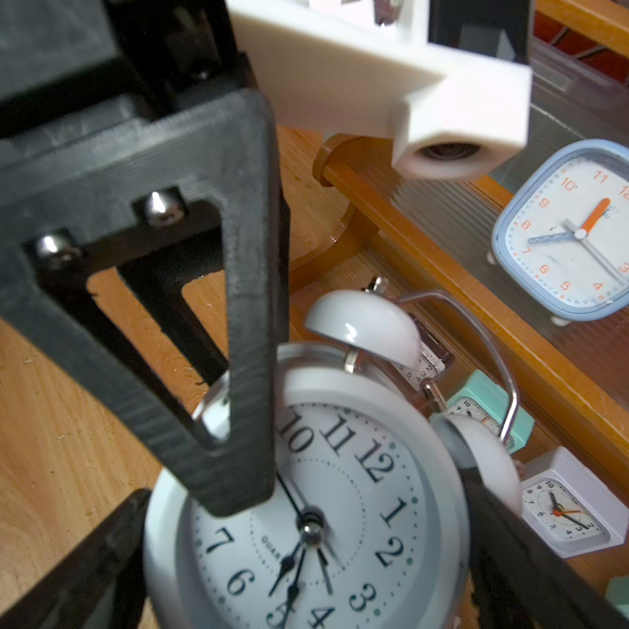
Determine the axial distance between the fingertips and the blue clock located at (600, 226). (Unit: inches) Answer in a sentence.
Depth-wise, along the approach, the blue clock located at (600, 226) lies in front of the fingers by 6.0 inches.

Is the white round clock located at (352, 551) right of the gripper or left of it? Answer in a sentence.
To line up with the white round clock located at (352, 551), the gripper must shift right.

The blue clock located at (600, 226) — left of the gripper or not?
Nope.

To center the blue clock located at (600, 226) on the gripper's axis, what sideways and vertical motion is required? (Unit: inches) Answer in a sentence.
In the gripper frame, pointing the fingers straight at the blue clock located at (600, 226) calls for a shift of 7.0 inches to the right and 1.3 inches up.

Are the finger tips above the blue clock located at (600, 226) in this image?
Nope.

